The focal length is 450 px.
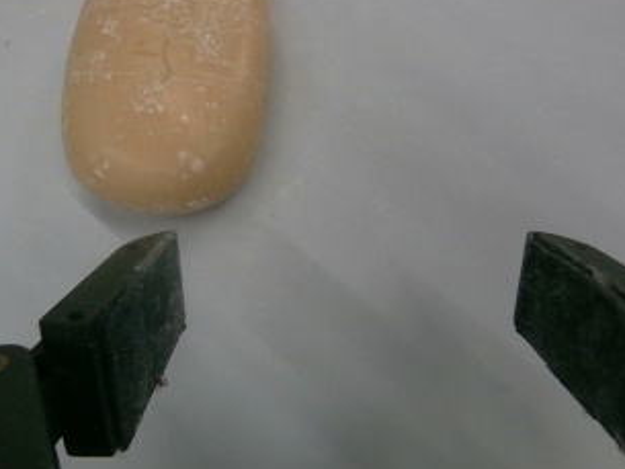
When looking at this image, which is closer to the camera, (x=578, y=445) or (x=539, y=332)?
(x=539, y=332)

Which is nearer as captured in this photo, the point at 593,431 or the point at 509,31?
the point at 593,431

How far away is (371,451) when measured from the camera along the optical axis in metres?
0.12

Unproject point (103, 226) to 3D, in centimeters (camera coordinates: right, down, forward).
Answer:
(-6.2, -0.2, 13.3)

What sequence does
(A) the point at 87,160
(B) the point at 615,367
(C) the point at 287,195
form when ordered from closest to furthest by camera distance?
1. (B) the point at 615,367
2. (A) the point at 87,160
3. (C) the point at 287,195

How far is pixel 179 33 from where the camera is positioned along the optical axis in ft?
0.40

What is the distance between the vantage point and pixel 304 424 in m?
0.12

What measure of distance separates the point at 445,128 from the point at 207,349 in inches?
3.95

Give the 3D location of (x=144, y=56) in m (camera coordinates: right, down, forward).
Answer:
(-0.045, -0.047, 0.118)

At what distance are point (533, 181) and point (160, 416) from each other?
130 millimetres

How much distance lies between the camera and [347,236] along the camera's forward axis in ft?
0.44

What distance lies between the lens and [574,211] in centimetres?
13.8

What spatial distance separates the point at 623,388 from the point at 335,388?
70 millimetres

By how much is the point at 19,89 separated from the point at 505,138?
0.523 ft

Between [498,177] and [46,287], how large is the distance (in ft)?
0.46

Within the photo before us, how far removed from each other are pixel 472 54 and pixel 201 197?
10.5 cm

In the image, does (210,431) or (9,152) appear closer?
(210,431)

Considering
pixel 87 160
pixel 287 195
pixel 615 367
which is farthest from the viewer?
pixel 287 195

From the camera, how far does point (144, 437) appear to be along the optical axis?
0.383 ft

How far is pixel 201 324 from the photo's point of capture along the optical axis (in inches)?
4.94

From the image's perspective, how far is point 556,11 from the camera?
0.16 metres

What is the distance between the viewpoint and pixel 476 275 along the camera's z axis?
13.1 cm

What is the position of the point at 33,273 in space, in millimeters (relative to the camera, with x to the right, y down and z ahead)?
(-80, 11, 128)
